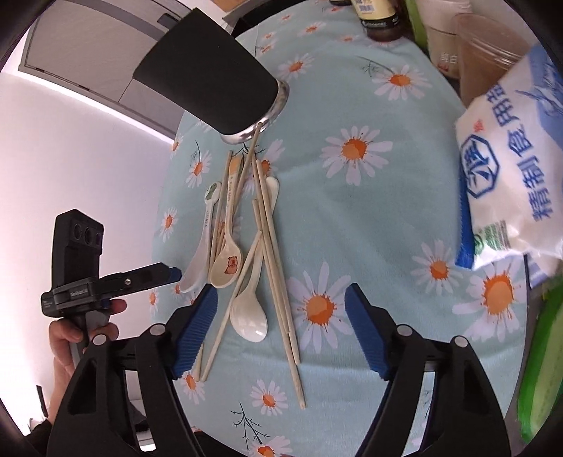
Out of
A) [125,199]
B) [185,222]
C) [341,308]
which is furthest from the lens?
[125,199]

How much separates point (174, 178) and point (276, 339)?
32.2 cm

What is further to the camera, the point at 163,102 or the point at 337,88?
the point at 163,102

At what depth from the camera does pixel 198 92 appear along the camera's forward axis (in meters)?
0.181

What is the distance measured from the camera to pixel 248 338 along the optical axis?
0.180m

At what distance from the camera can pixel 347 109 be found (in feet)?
0.587

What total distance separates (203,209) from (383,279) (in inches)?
8.94

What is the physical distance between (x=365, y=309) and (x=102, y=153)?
5.455 feet

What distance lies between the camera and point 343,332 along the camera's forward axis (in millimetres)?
140

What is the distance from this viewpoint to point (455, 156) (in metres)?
0.114

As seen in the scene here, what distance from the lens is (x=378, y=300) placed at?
5.20 inches

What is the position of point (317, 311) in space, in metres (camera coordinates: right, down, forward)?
(0.029, 0.059, 0.156)

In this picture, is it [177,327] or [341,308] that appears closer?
[177,327]

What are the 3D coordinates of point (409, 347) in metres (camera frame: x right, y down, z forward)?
(0.048, 0.042, 0.061)

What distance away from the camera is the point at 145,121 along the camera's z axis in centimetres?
123.1

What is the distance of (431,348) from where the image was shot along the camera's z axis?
0.205 ft

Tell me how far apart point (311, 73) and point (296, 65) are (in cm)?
4.5
